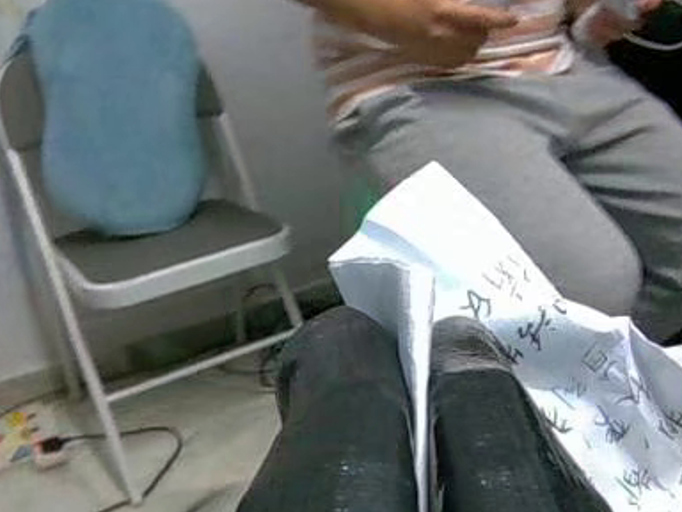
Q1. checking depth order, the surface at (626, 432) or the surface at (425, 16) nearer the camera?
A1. the surface at (626, 432)

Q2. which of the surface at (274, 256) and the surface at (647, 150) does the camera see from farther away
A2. the surface at (274, 256)

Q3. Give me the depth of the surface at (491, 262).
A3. around 11.2 centimetres

